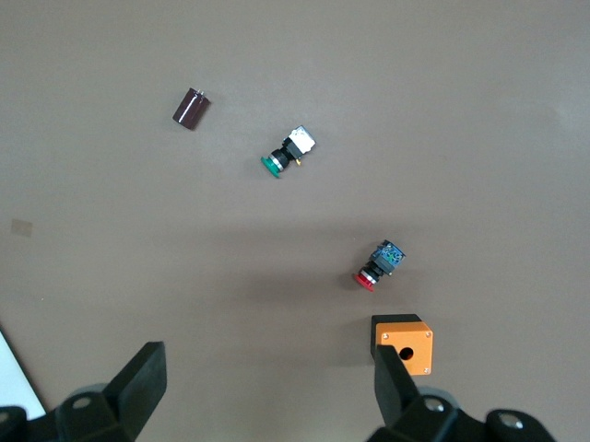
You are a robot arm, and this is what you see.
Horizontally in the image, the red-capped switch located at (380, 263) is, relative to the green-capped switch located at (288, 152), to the right.
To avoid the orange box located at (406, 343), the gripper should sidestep left.
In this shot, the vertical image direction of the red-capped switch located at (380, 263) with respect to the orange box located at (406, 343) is up.
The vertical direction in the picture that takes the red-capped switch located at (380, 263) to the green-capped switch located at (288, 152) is up.
